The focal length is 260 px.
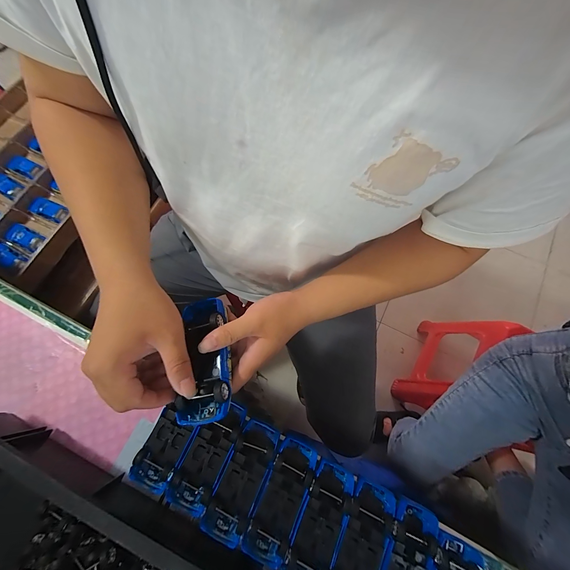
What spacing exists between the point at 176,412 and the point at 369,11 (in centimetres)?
32.7

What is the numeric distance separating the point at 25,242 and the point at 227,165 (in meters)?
0.703

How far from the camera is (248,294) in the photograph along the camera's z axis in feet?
1.436

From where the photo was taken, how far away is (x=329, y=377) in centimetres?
49.2

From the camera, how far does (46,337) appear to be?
15.86 inches

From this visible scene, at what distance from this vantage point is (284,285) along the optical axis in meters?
0.384

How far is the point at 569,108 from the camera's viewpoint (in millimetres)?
149

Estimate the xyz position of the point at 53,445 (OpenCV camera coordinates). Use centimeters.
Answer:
(-31.5, 21.8, 35.2)

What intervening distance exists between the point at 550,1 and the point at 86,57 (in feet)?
0.971

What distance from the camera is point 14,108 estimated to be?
787 mm

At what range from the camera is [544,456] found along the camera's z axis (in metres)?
0.585

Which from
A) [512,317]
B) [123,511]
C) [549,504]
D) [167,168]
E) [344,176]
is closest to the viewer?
[344,176]

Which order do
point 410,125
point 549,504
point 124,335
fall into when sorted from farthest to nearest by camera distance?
1. point 549,504
2. point 124,335
3. point 410,125

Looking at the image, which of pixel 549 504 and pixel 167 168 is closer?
pixel 167 168

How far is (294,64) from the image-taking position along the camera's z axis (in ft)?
0.498

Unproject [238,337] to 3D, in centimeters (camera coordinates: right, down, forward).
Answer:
(-4.8, 5.4, 26.9)

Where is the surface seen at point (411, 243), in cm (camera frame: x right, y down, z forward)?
(15.3, -5.0, 31.4)

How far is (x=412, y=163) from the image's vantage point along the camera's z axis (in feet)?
0.583

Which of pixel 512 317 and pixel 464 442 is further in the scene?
pixel 512 317

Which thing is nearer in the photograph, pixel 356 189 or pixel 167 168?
pixel 356 189

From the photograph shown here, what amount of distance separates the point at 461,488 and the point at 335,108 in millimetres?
1063

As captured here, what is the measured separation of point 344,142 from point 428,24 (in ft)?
0.213

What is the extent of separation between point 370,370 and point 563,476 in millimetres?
481
